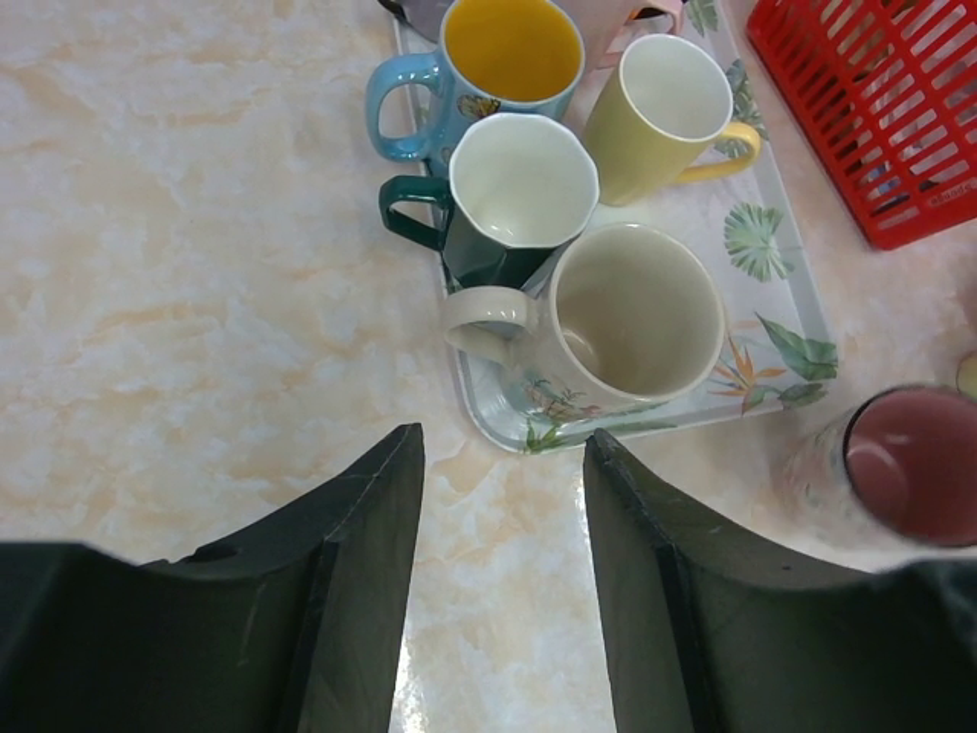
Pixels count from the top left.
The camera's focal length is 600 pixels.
(1) If I crop the image to keep only what lies right of the gripper, will the yellow mug at pixel (663, 107) still be in the crop?
Solution: yes
(2) Which way should I push the yellow mug at pixel (663, 107) to get it closer to the dark green mug at pixel (516, 194): left or right, from the camera's view?
Solution: left
(3) After a quarter turn clockwise of the image, which of the blue mug at pixel (507, 54) or the dark green mug at pixel (516, 194) lies closer to the right edge?
Solution: the blue mug
(4) If your eyes travel up the frame, which of the blue mug at pixel (507, 54) or the dark green mug at pixel (516, 194) is the final one they meet?
Solution: the blue mug
